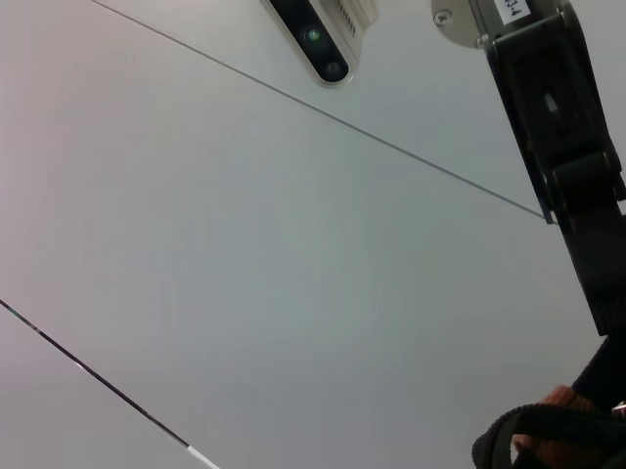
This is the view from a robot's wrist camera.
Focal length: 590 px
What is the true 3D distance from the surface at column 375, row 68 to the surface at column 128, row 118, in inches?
11.9 inches.

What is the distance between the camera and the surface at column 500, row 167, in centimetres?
63.5 centimetres.

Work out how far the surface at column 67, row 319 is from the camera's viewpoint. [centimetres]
59.9 centimetres.

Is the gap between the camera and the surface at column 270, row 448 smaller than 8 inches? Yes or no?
No.

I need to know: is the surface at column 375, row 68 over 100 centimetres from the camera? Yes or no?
No.

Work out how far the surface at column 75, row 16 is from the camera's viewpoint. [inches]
32.0 inches.

